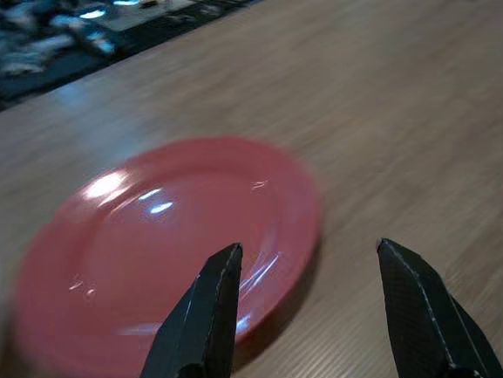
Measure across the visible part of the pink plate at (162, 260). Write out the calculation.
Actual size ≈ 22.1 cm
Edges: (15, 321), (317, 197)
Size in the image = √((317 - 15)² + (321 - 197)²) = 326 px
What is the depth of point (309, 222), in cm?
25.7
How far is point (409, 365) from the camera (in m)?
0.08
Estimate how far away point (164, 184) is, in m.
0.33
